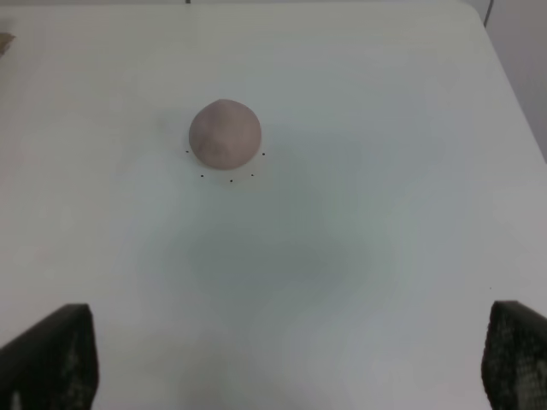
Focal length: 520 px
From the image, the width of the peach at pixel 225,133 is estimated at 0.07 metres.
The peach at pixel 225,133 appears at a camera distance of 0.47 metres.
